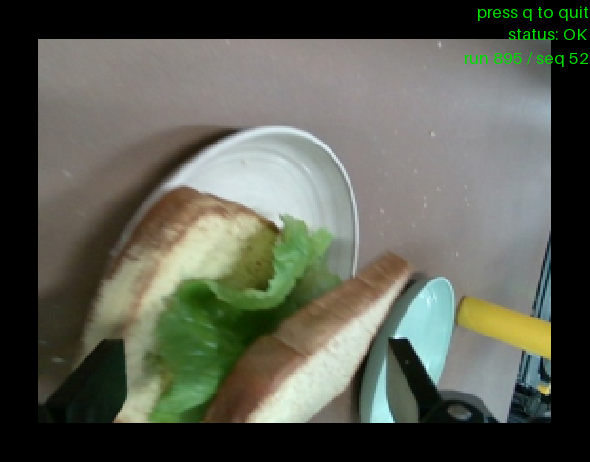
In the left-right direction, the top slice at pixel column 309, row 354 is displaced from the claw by 20 mm right.
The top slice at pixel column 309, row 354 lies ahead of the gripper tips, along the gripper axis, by 16 mm.
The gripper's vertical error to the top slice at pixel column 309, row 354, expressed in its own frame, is 10 mm down.
